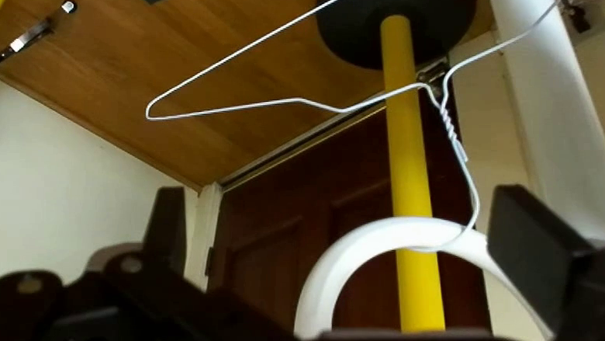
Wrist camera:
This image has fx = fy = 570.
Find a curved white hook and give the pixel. (409, 231)
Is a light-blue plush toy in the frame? No.
